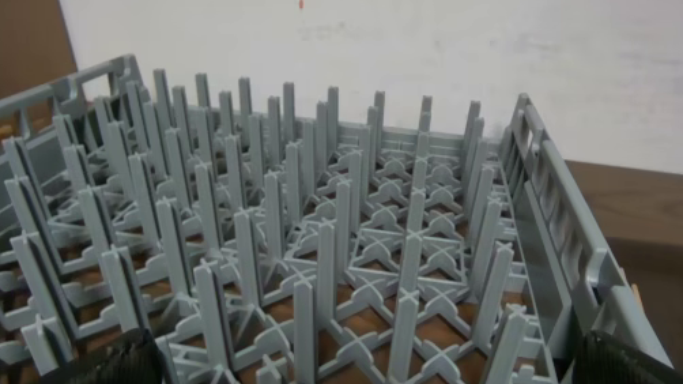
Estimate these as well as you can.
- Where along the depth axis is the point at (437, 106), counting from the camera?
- 58.7cm
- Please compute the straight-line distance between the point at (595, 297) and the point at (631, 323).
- 4.9cm
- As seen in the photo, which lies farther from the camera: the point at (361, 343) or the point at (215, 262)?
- the point at (215, 262)
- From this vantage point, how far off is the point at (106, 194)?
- 43.9cm
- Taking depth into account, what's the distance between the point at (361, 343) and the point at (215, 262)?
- 13.8cm
